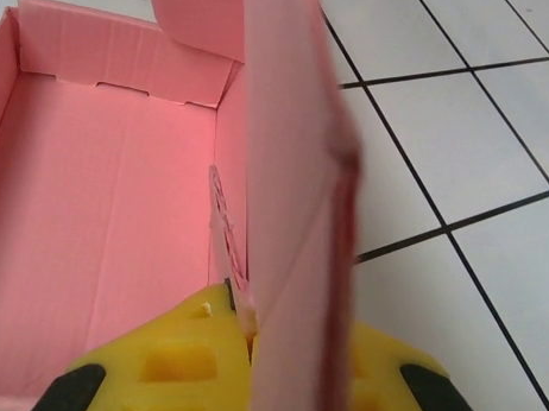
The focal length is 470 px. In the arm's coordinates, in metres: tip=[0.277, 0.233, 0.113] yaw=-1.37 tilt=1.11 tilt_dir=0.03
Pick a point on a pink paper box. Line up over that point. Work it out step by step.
Pink paper box: pixel (57, 228)
Spot straight below the gripper: (161, 390)
Error right in the image ≈ -0.049 m
Error up in the image ≈ 0.057 m
Image right, in the arm's axes = (cos(yaw), sin(yaw)) = (cos(-1.37), sin(-1.37)) = (0.199, -0.980)
Image up, in the arm's axes = (-sin(yaw), cos(yaw)) = (0.980, 0.199)
Move = error right × image right + error up × image up = -0.049 × (0.199, -0.980) + 0.057 × (0.980, 0.199) = (0.046, 0.059) m
New position = tip + move = (0.277, 0.233) + (0.046, 0.059) = (0.323, 0.292) m
Length of the move = √(0.046² + 0.059²) = 0.075 m
Already lined up (within 0.02 m)? 0.075 ≥ 0.02, so no
